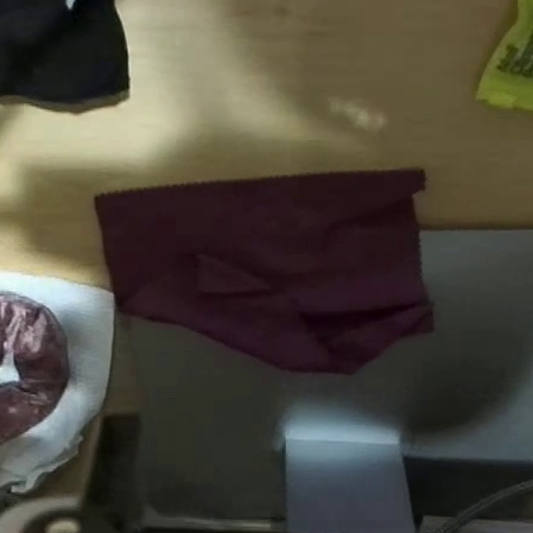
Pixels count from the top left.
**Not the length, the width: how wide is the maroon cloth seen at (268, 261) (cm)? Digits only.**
9.7

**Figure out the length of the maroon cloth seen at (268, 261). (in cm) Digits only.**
16.5

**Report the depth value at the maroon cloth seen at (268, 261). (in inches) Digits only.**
18.2

